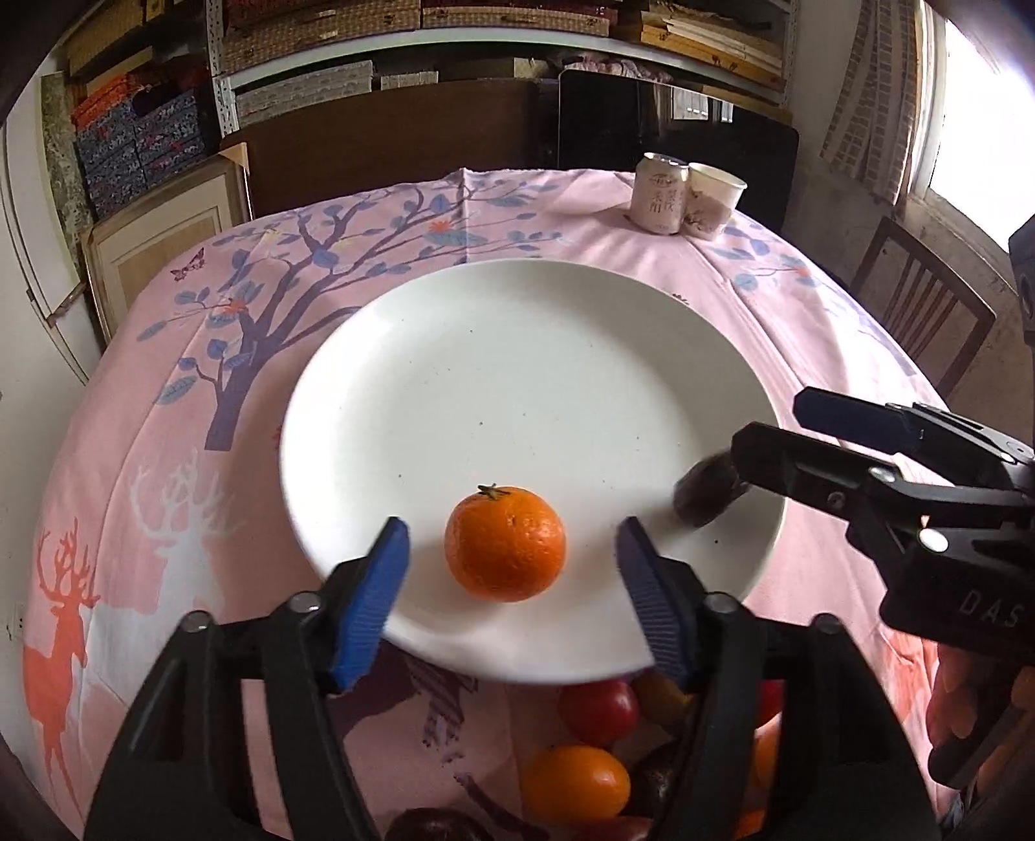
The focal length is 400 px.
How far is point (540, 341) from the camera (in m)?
0.254
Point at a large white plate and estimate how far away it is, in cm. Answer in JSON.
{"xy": [518, 363], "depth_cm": 24.2}
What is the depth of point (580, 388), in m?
0.231
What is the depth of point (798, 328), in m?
0.294
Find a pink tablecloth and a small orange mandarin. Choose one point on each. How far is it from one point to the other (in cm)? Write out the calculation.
Pink tablecloth: at (193, 466), depth ≈ 19.1 cm
Small orange mandarin: at (504, 544), depth ≈ 12.9 cm
Offset across the image ≈ 19.8 cm
Depth offset = 19.1 - 12.9 = 6.2 cm
Total distance = √(offset across the image² + depth offset²) = √(19.8² + 6.2²) = 20.7 cm
